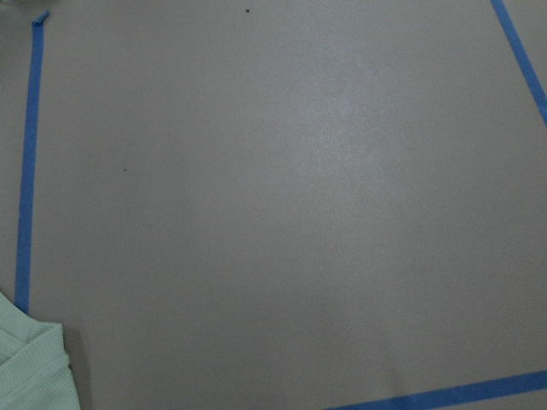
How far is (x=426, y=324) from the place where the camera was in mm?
252

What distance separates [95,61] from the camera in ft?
1.09

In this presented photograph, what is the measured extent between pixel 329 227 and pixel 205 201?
0.09 m

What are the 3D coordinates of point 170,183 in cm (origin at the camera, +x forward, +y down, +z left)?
(29.2, -1.5, 7.7)

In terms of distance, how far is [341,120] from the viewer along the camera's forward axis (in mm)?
305

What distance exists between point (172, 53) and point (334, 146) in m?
0.16

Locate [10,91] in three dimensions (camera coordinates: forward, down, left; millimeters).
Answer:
(327, -93, 219)

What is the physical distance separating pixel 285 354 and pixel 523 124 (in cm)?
24.4

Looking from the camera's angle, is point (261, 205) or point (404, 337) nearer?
point (404, 337)

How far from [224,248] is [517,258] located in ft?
0.65

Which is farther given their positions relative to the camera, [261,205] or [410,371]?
[261,205]

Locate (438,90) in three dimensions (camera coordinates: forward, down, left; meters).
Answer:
(0.311, -0.090, -0.129)

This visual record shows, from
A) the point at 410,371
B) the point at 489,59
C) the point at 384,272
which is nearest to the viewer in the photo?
the point at 410,371

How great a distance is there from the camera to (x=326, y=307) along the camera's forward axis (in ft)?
0.84

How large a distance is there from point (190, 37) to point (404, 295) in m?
0.27

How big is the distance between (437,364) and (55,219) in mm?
276

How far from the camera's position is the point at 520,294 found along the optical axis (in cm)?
25.6

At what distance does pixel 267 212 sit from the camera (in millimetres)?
282

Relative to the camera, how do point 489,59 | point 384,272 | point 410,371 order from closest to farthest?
point 410,371
point 384,272
point 489,59

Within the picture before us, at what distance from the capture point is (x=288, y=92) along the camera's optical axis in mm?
316

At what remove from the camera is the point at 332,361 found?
0.807ft

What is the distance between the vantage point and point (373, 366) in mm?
244

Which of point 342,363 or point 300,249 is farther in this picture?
point 300,249
